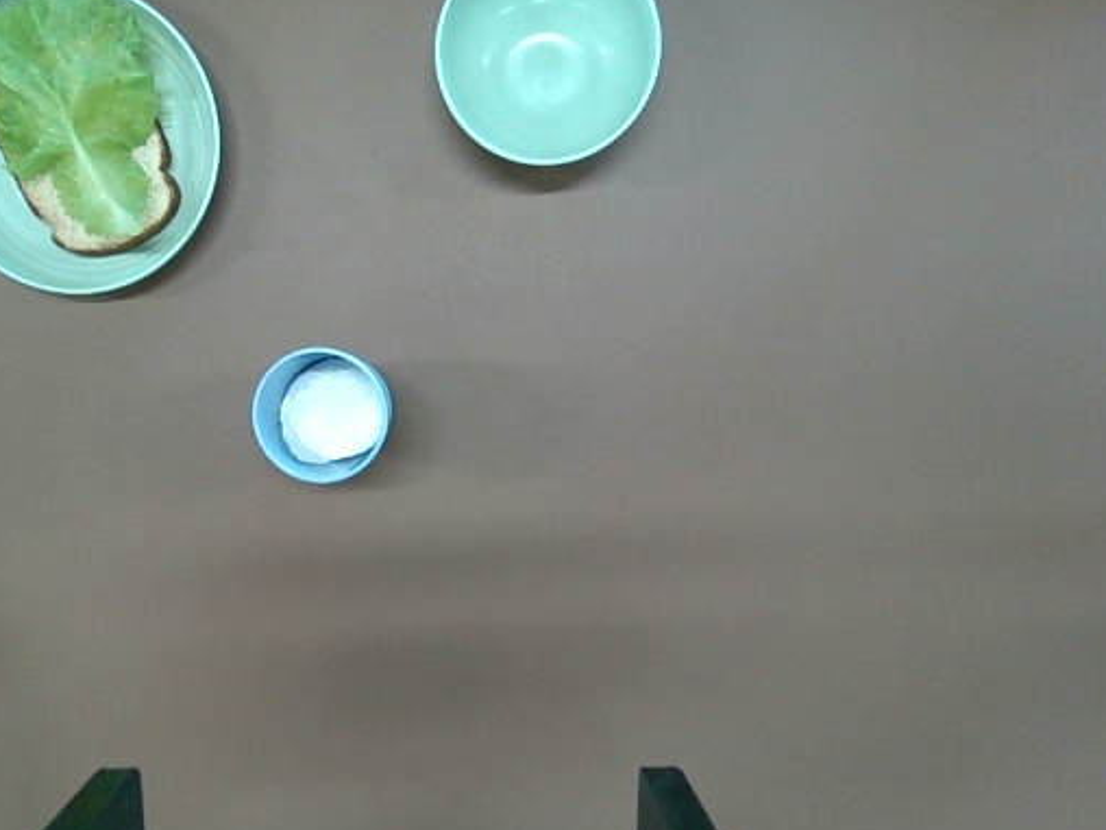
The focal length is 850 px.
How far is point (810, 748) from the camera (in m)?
0.609
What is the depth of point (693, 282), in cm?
56.6
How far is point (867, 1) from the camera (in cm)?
53.6
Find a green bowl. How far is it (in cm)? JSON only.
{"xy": [549, 35], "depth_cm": 53.8}
